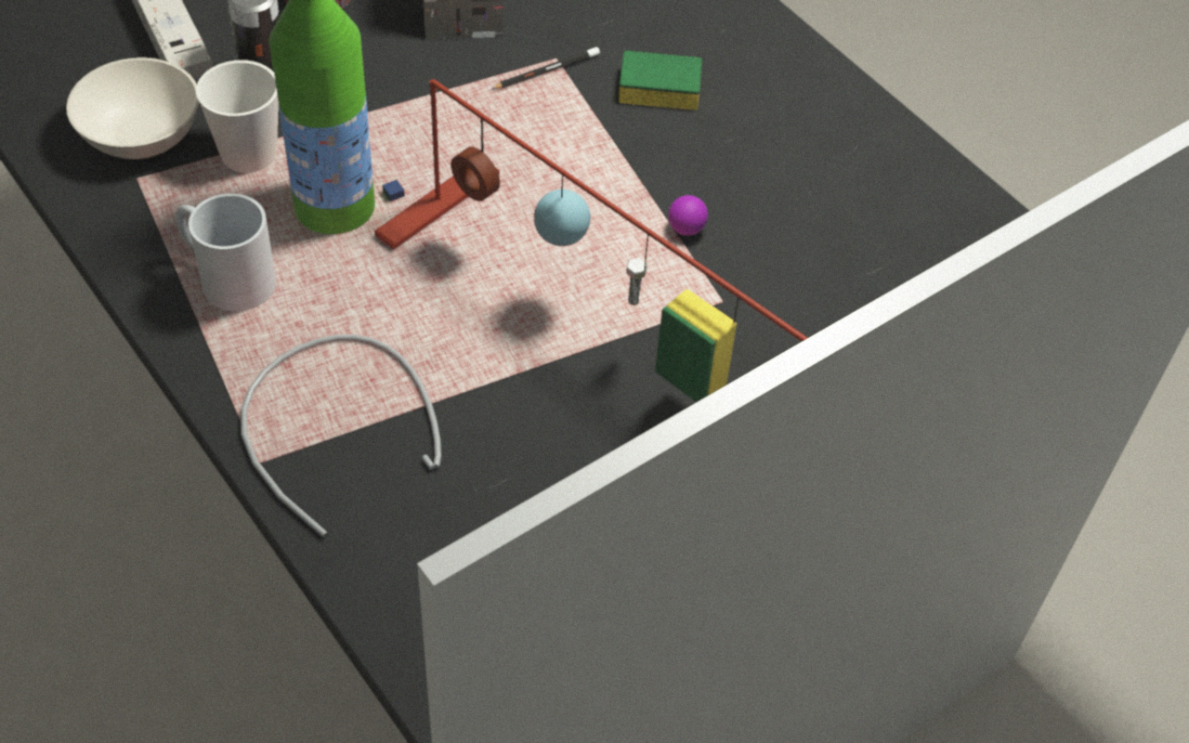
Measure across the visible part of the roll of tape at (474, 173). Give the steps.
True size ≈ 5.2 cm
Edges: (460, 152), (489, 195)
Size in pixels = √((489 - 460)² + (195 - 152)²) = 52 px
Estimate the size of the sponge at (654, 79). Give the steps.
True size ≈ 9.2 cm
Edges: (620, 76), (700, 84)
Size in pixels = √((700 - 620)² + (84 - 76)²) = 80 px
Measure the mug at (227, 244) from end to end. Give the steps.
True size ≈ 11.9 cm
Edges: (214, 196), (246, 309)
Size in pixels = √((246 - 214)² + (309 - 196)²) = 117 px
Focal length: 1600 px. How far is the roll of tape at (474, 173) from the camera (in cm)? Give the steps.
Depth = focal length × true size / size in pixels = 1600 × 5.2 / 52 = 160.0 cm
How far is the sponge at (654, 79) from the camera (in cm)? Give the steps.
Depth = focal length × true size / size in pixels = 1600 × 9.2 / 80 = 184.0 cm
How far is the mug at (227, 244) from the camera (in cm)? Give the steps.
Depth = focal length × true size / size in pixels = 1600 × 11.9 / 117 = 162.7 cm
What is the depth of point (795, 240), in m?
1.749
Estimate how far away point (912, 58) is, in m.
3.049
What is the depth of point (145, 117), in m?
1.816
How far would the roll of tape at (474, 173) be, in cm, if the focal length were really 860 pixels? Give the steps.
Depth = focal length × true size / size in pixels = 860 × 5.2 / 52 = 86.0 cm
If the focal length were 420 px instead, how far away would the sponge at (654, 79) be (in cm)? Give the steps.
Depth = focal length × true size / size in pixels = 420 × 9.2 / 80 = 48.3 cm
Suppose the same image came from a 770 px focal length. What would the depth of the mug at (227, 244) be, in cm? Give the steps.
Depth = focal length × true size / size in pixels = 770 × 11.9 / 117 = 78.3 cm
